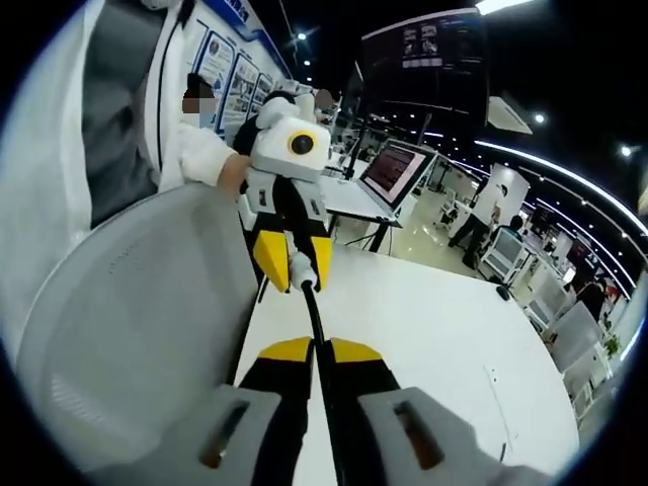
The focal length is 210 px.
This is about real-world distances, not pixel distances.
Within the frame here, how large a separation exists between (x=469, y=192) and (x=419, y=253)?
3.303 m

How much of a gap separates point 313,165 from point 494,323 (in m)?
0.791

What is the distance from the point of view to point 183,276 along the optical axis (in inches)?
9.40

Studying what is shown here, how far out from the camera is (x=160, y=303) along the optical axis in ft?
0.631

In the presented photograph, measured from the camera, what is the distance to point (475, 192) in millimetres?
4376

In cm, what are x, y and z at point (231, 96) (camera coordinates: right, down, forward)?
(-114.2, -182.3, 198.6)

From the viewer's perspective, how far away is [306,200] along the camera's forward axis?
211 mm

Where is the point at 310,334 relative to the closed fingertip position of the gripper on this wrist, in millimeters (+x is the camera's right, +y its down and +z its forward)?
(-29, 107, 247)

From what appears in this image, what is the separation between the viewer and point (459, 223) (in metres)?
3.442

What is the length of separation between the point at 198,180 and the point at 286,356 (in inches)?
11.19

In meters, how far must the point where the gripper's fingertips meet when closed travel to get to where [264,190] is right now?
0.143

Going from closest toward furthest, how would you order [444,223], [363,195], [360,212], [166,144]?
[166,144]
[360,212]
[363,195]
[444,223]

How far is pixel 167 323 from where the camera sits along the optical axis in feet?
0.647

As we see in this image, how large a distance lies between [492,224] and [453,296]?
298.1 centimetres

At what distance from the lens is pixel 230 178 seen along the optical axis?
0.261 meters

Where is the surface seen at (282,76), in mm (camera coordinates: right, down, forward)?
(-819, -3375, 3249)

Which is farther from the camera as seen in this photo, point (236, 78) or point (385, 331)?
point (236, 78)

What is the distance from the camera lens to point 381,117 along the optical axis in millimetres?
4305

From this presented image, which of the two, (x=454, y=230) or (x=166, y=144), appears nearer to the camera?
(x=166, y=144)

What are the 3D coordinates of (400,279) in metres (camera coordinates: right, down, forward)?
(0.238, 0.111, 0.624)

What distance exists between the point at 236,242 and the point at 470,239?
149.67 inches

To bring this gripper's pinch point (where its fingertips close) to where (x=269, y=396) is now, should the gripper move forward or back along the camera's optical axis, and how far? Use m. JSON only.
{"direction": "back", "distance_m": 0.070}

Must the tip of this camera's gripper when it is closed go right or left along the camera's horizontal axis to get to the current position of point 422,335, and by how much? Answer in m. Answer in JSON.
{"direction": "right", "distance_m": 0.232}

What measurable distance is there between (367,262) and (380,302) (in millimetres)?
173

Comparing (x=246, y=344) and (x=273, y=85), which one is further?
(x=273, y=85)

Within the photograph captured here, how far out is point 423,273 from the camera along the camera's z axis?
70.3 centimetres

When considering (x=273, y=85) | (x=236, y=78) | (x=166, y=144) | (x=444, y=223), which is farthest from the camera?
(x=444, y=223)
